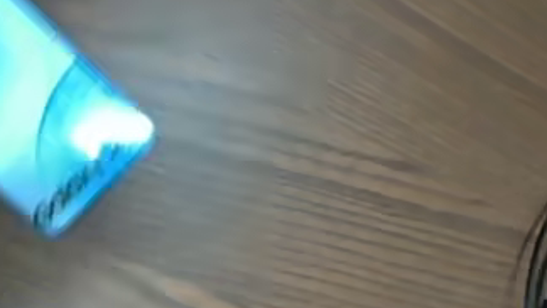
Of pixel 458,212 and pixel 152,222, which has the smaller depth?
Pixel 152,222.
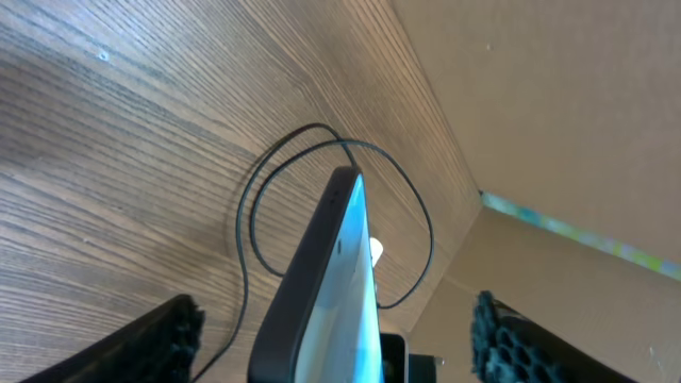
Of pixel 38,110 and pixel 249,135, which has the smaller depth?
Pixel 38,110.
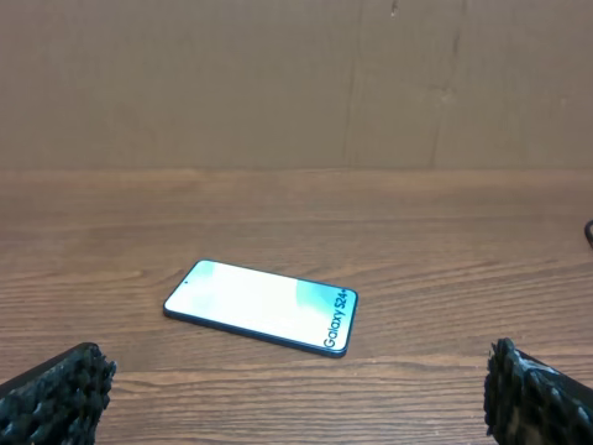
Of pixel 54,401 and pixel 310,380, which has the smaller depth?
Pixel 54,401.
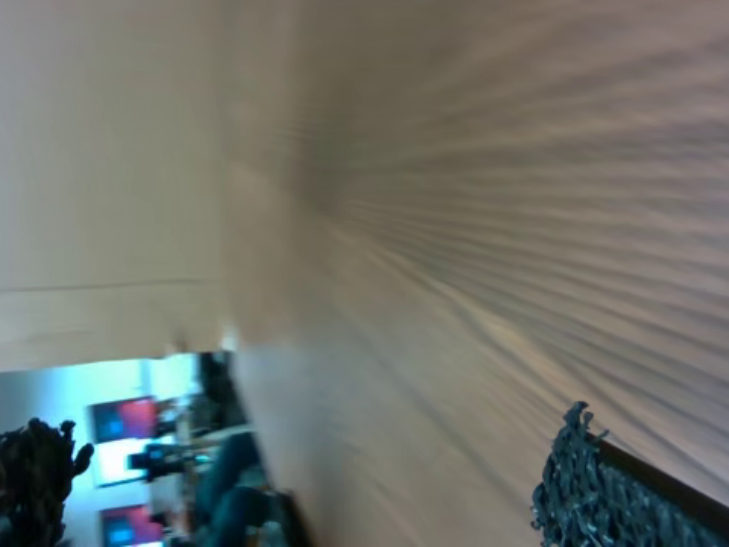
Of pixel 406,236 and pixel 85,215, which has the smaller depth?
Pixel 406,236.
